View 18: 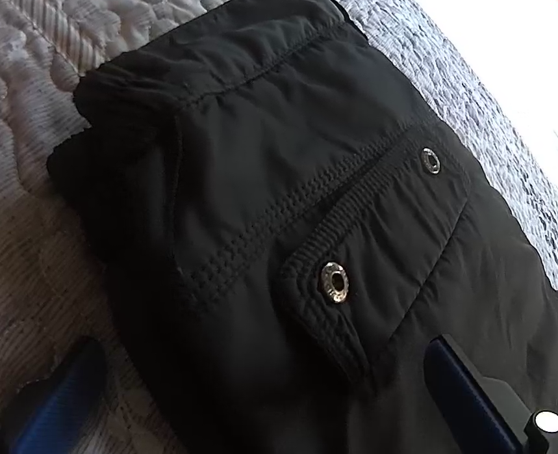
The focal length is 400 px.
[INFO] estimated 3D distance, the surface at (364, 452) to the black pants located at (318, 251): 6.3 cm.
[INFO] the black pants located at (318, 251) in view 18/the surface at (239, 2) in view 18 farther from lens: The surface at (239, 2) in view 18.
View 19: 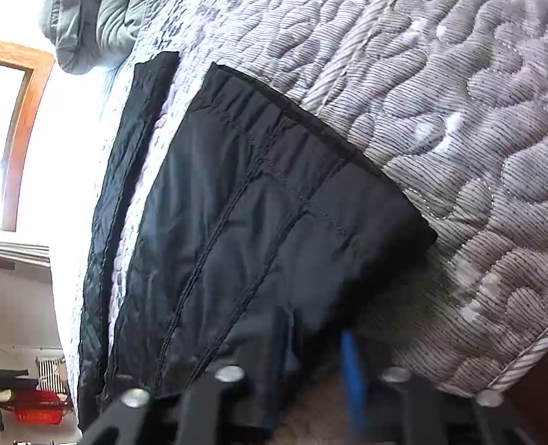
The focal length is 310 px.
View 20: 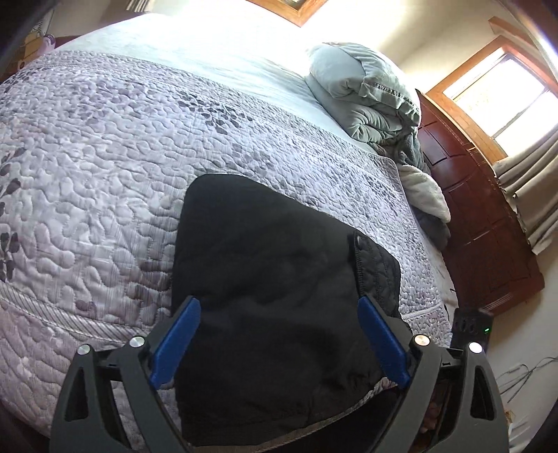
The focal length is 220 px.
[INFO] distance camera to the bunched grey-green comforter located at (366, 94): 74.7 cm.
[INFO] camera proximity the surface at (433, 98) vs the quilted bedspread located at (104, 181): The quilted bedspread located at (104, 181).
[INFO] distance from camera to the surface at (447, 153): 101.4 cm.
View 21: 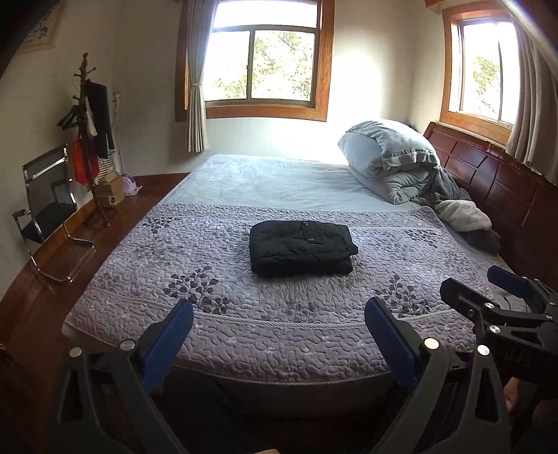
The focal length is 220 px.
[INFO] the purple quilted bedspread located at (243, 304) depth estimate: 53.2 cm.
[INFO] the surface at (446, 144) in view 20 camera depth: 102.8 cm.
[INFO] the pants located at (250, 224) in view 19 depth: 15.7 cm.
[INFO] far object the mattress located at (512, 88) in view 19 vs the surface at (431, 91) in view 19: The surface at (431, 91) in view 19.
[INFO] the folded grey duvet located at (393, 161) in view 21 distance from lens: 108.0 cm.
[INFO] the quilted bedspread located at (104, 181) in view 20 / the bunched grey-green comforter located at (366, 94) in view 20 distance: 99.9 cm.
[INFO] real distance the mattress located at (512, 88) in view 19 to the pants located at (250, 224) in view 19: 14.1 cm.
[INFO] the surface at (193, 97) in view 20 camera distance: 36.5 cm.
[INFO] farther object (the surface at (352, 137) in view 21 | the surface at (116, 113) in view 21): The surface at (116, 113) in view 21.
